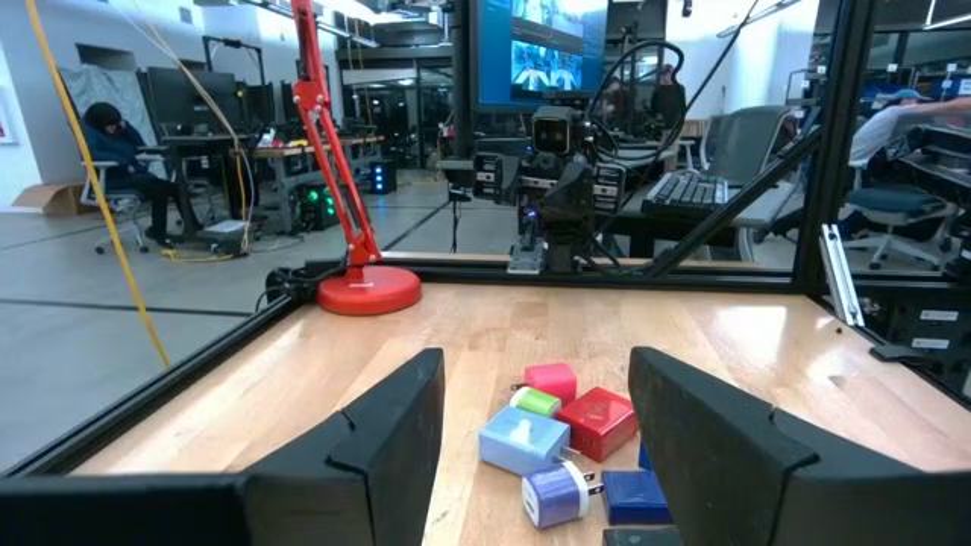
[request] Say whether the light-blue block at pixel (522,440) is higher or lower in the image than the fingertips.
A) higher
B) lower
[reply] B
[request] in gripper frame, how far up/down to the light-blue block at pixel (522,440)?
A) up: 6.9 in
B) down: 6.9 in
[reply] B
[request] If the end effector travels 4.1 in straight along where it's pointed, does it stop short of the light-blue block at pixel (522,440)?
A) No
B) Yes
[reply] B
